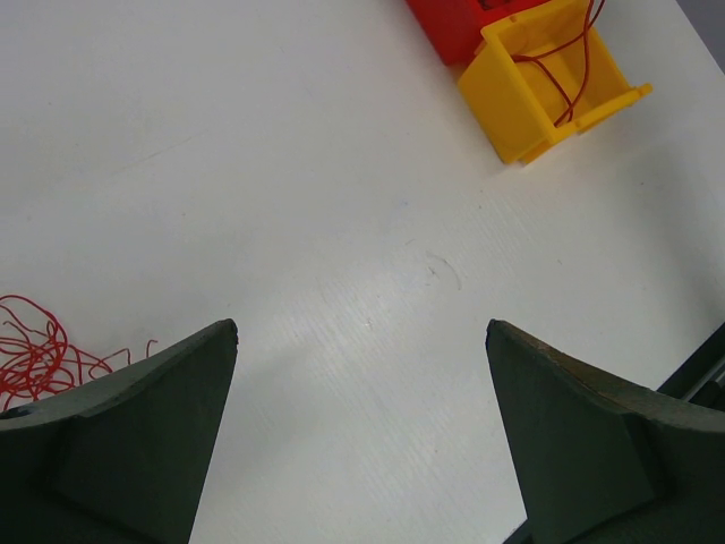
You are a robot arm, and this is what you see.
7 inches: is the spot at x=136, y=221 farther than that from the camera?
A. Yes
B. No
A
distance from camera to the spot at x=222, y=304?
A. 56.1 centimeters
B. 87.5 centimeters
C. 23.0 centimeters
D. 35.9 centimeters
D
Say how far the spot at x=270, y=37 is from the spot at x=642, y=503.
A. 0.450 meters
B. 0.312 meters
A
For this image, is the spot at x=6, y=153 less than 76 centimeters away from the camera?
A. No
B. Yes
B
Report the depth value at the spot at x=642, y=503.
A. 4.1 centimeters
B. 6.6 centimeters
B
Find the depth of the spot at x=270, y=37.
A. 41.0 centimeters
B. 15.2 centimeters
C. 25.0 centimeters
A
